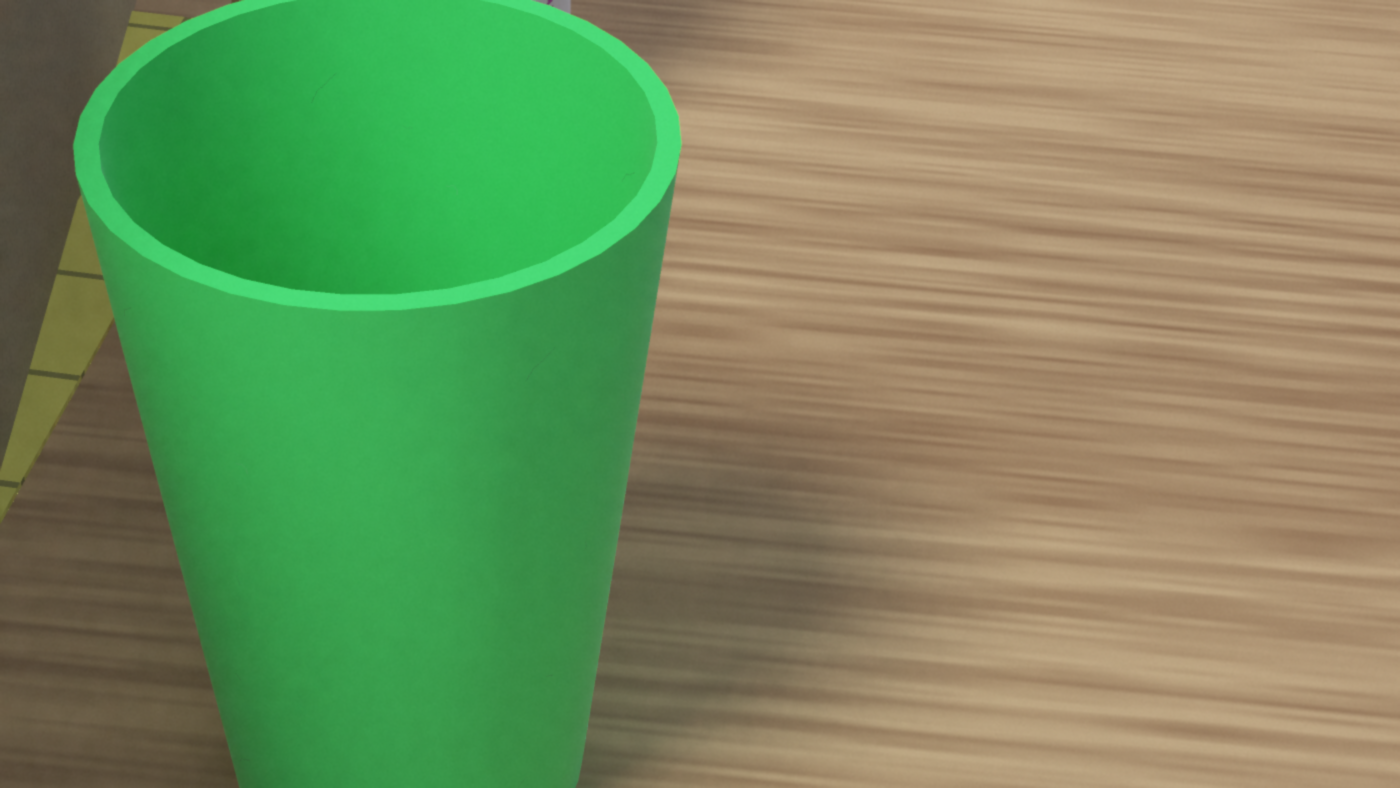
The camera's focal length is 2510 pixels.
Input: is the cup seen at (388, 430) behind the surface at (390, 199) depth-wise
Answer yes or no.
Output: no
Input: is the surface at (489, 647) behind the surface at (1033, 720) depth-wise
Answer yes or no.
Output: no
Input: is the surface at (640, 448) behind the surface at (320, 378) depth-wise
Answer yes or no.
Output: yes
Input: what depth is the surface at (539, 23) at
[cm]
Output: 33.3
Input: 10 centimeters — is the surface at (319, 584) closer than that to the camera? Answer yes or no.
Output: no
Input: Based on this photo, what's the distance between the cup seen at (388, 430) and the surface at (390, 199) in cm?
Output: 6.7
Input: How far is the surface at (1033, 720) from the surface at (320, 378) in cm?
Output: 14.8
